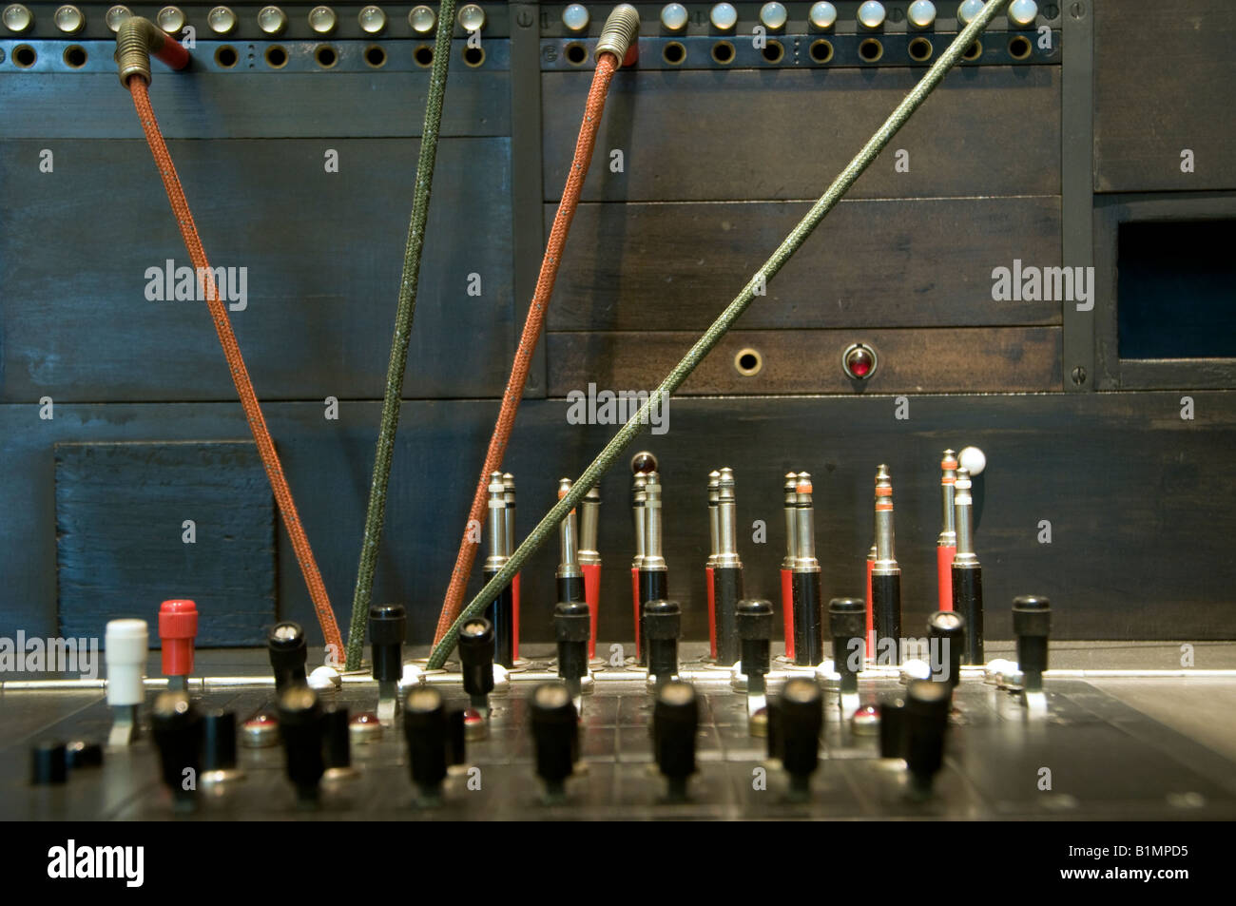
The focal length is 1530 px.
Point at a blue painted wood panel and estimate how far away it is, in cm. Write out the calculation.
Location: (159, 540)
Edges: (57, 515), (275, 558)
Apparent size = √((275 − 57)² + (558 − 515)²) = 222 px
True size ≈ 8.8 cm
Distance from the camera = focal length × true size / apparent size = 1530 × 8.8 / 222 = 60.6 cm
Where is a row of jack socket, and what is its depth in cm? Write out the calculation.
Location: (816, 49)
Edges: (564, 53), (1031, 46)
Apparent size = √((1031 − 564)² + (53 − 46)²) = 467 px
True size ≈ 18.9 cm
Distance from the camera = focal length × true size / apparent size = 1530 × 18.9 / 467 = 61.9 cm
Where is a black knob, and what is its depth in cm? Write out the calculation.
Location: (675, 734)
Edges: (675, 680), (675, 799)
Apparent size = 799 − 680 = 119 px
True size ≈ 3.2 cm
Distance from the camera = focal length × true size / apparent size = 1530 × 3.2 / 119 = 41.1 cm
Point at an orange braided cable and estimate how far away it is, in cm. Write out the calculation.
Location: (528, 335)
Edges: (434, 642), (607, 53)
Apparent size = √((607 − 434)² + (642 − 53)²) = 614 px
True size ≈ 22.8 cm
Distance from the camera = focal length × true size / apparent size = 1530 × 22.8 / 614 = 56.8 cm
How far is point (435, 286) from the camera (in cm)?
62.0
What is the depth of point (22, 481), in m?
0.612
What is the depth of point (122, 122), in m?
0.617
